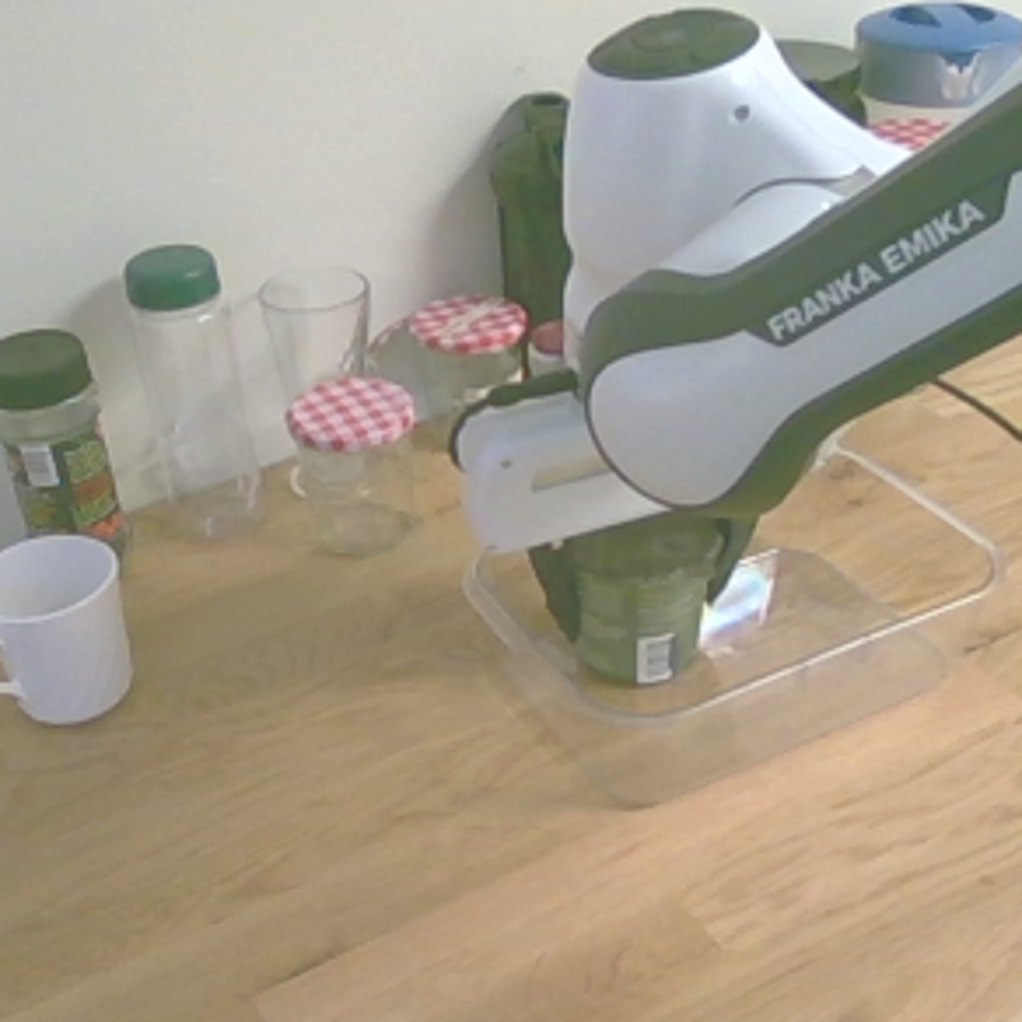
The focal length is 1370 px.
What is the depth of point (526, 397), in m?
0.654
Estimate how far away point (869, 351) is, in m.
0.431
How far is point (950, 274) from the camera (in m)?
0.400
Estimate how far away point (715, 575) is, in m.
0.783
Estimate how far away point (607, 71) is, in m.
0.538
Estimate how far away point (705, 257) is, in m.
0.501
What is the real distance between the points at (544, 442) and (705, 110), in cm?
18.2
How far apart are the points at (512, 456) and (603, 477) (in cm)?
5.5
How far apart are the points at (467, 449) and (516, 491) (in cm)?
3.3
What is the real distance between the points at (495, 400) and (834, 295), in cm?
24.5
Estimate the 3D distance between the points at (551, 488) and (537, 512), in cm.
1.6
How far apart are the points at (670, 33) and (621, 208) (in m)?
0.070
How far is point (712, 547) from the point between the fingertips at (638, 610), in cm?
6.0
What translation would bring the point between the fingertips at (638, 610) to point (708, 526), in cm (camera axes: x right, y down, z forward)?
3.5, -4.7, -3.4
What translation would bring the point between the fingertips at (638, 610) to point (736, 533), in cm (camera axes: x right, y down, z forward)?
4.8, -4.3, -4.4
